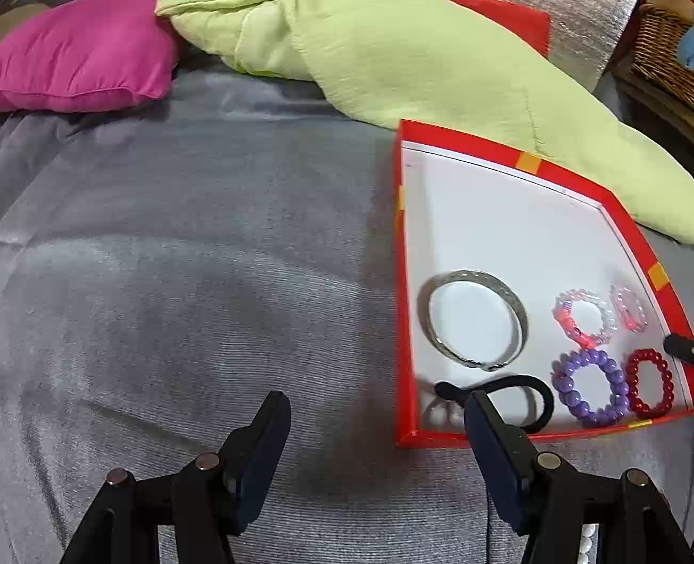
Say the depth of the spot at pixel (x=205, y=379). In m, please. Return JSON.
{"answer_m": 0.141}
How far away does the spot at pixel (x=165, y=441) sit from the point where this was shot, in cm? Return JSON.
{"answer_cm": 11.8}
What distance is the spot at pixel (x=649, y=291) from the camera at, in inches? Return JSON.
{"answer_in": 8.5}
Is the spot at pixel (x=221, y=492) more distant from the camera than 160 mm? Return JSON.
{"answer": false}
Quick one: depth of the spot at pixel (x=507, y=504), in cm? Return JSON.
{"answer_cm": 6.3}
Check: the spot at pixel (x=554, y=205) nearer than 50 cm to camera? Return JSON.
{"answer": true}
